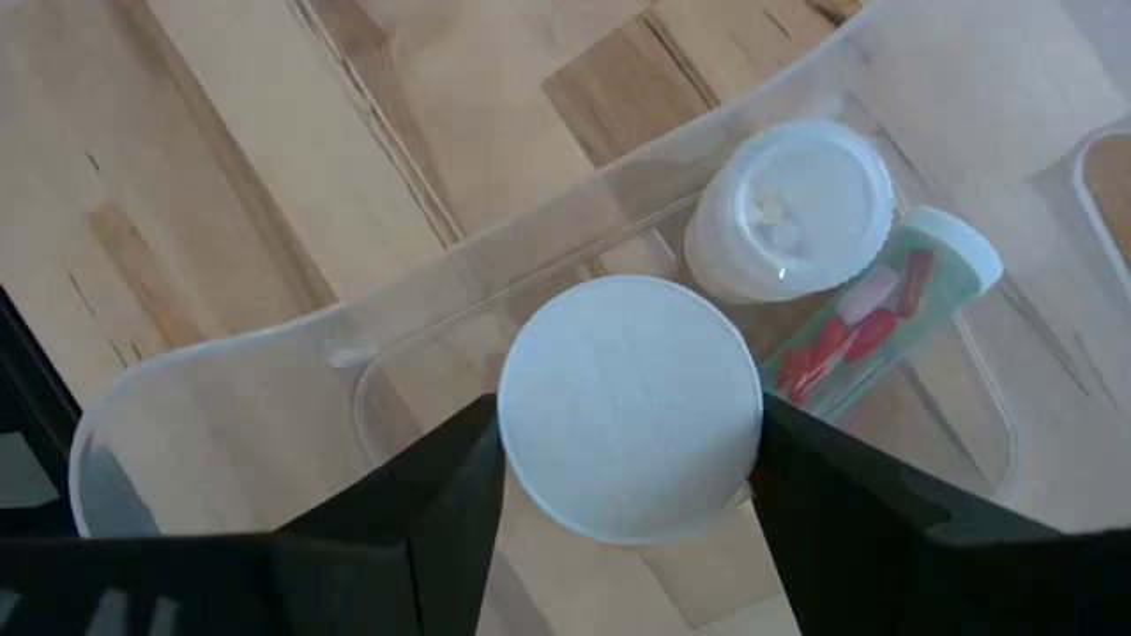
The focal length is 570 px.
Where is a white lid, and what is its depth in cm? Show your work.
Location: (794, 211)
Endpoints: (723, 215), (893, 196)
Apparent size = sqrt((893 - 723)^2 + (215 - 196)^2) = 171 px
Physical size ≈ 2.9 cm
Depth = focal length * physical size / apparent size = 570 * 2.9 / 171 = 9.7 cm
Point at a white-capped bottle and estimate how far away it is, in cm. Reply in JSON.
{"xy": [631, 430], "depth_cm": 9.3}
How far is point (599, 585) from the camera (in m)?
0.17
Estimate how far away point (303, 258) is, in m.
0.18
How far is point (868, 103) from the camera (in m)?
0.16
